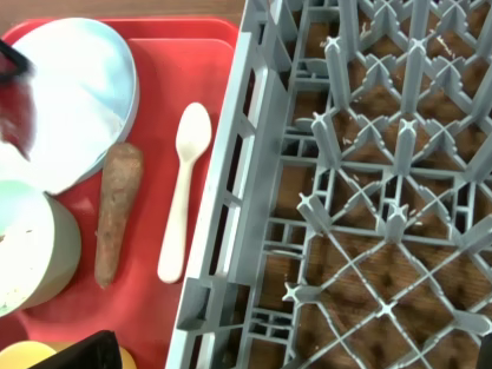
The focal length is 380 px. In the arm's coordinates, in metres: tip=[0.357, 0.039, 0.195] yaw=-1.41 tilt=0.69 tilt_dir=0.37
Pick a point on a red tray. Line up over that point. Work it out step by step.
Red tray: at (182, 47)
Where the gripper would land: (345, 320)
Gap right in the picture ~ -0.154 m
Gap up in the picture ~ 0.256 m
Picture right, in the arm's axes = (cos(yaw), sin(yaw)) = (cos(-1.41), sin(-1.41)) = (0.160, -0.987)
Picture up, in the arm's axes = (-sin(yaw), cos(yaw)) = (0.987, 0.160)
Move = gap right * picture right + gap up * picture up = -0.154 * (0.160, -0.987) + 0.256 * (0.987, 0.160) = (0.228, 0.193) m
Target = tip + move = (0.357, 0.039) + (0.228, 0.193) = (0.585, 0.232) m
Distance to move = sqrt(0.228**2 + 0.193**2) = 0.299 m
Lined up already (within 0.02 m)? 0.299 >= 0.02, so no
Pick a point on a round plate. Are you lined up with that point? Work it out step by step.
Round plate: at (74, 46)
Where the gripper would land: (345, 320)
Gap right in the picture ~ -0.271 m
Gap up in the picture ~ 0.269 m
Picture right, in the arm's axes = (cos(yaw), sin(yaw)) = (cos(-1.41), sin(-1.41)) = (0.160, -0.987)
Picture up, in the arm's axes = (-sin(yaw), cos(yaw)) = (0.987, 0.160)
Move = gap right * picture right + gap up * picture up = -0.271 * (0.160, -0.987) + 0.269 * (0.987, 0.160) = (0.222, 0.311) m
Target = tip + move = (0.357, 0.039) + (0.222, 0.311) = (0.579, 0.350) m
Distance to move = sqrt(0.222**2 + 0.311**2) = 0.382 m
Lined up (within 0.02 m)? 0.382 >= 0.02, so no
